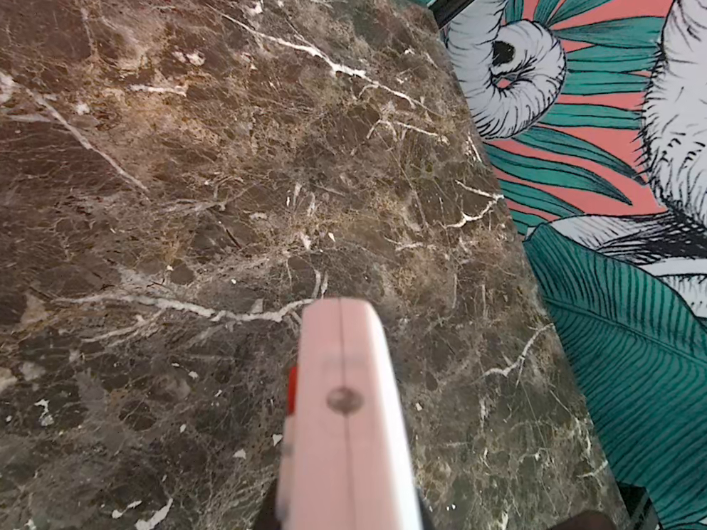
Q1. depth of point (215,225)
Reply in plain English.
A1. The range from the camera to point (215,225) is 34.1 centimetres.

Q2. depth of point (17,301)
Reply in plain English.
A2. The range from the camera to point (17,301) is 24.5 centimetres.

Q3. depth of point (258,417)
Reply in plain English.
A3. The range from the camera to point (258,417) is 32.1 centimetres.

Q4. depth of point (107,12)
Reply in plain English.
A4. The range from the camera to point (107,12) is 33.0 centimetres.

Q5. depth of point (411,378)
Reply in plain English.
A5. The range from the camera to point (411,378) is 43.5 centimetres.

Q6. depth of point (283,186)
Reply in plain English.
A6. The range from the camera to point (283,186) is 39.8 centimetres.

